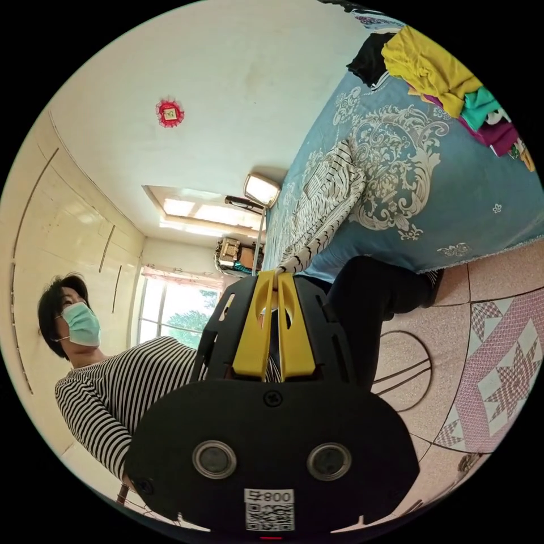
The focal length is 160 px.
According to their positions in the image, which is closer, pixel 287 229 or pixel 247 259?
pixel 287 229

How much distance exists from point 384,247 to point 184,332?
185.68 inches

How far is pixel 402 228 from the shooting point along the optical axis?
285 mm

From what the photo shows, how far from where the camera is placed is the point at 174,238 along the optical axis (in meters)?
3.701

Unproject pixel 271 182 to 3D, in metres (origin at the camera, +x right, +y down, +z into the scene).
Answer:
(-0.026, -0.997, 1.528)

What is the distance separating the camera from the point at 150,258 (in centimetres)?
360.6

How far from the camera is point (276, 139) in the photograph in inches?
41.71

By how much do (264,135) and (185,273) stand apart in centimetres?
365.7

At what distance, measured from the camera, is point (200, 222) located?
2921 mm

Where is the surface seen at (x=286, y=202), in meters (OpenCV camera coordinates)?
(0.113, -0.640, 1.305)

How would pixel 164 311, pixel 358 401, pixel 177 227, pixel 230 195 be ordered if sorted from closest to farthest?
pixel 358 401, pixel 230 195, pixel 177 227, pixel 164 311

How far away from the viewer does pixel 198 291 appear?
4.034 metres

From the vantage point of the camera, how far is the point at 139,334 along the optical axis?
348.4 cm

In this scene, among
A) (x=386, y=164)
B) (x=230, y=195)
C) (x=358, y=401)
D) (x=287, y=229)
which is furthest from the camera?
(x=230, y=195)

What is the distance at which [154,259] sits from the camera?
3.637m

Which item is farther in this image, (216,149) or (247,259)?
(247,259)

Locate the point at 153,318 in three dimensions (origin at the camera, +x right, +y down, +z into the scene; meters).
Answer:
(-3.436, 1.228, 3.669)

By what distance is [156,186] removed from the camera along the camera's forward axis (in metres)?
1.831

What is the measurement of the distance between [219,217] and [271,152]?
6.107 ft

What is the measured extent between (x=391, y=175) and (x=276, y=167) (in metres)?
1.433

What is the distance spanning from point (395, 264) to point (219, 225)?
314.8cm

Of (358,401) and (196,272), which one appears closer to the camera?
(358,401)

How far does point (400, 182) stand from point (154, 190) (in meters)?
3.016
